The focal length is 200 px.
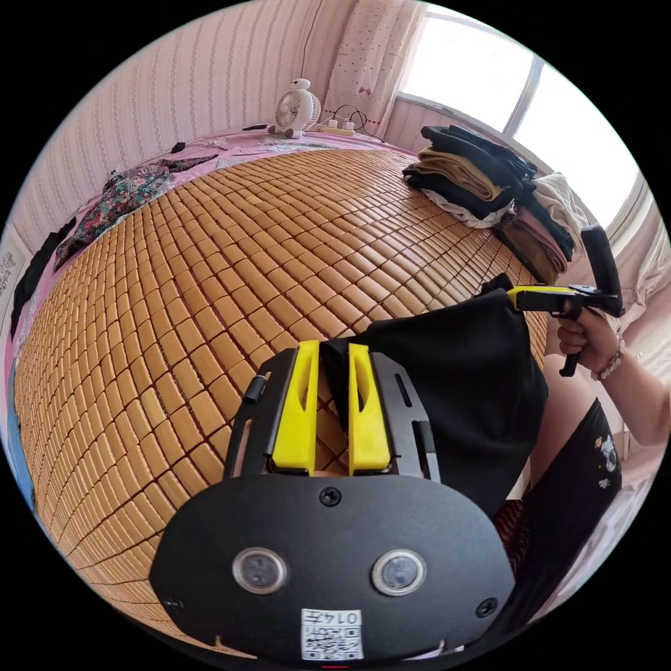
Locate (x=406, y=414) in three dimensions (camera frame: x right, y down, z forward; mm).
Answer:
(28, 31, 76)

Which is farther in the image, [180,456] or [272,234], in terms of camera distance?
[272,234]

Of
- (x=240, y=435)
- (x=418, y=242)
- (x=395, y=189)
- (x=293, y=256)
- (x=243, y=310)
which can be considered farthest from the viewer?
(x=395, y=189)

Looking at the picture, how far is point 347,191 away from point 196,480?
519mm

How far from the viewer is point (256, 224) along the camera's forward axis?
258mm

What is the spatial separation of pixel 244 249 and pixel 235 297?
0.270 ft

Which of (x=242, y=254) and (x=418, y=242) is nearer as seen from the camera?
(x=242, y=254)

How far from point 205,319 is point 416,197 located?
538mm

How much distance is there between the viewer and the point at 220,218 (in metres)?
0.254

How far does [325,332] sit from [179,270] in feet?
0.721

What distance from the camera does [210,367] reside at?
6.39 inches

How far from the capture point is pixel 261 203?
285 mm

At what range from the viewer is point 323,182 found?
35.5 centimetres

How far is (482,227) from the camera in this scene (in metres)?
0.398

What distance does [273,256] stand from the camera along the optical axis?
0.771ft

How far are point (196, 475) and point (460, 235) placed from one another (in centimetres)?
57.6

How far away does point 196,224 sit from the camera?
0.795 ft

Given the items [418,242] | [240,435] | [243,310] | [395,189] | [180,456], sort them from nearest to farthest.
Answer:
1. [240,435]
2. [180,456]
3. [243,310]
4. [418,242]
5. [395,189]

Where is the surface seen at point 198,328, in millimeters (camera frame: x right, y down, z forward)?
(-150, -12, 176)

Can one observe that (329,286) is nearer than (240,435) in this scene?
No

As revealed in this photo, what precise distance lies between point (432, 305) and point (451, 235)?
0.750ft

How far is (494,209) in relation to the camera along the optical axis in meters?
0.327

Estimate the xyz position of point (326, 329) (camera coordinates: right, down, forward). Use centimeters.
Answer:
(-1.4, -1.1, 19.8)
